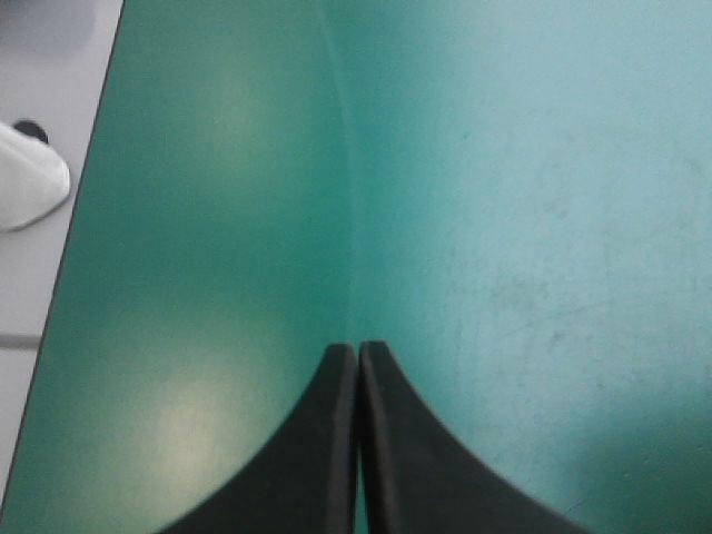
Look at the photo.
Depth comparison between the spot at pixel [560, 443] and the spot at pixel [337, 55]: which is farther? The spot at pixel [337, 55]
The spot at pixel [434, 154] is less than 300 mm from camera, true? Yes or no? No
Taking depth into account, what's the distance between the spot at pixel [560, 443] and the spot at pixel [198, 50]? Approximately 371 mm
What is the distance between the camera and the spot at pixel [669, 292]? Approximately 335 mm
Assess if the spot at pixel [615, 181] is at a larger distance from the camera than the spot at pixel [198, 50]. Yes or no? No
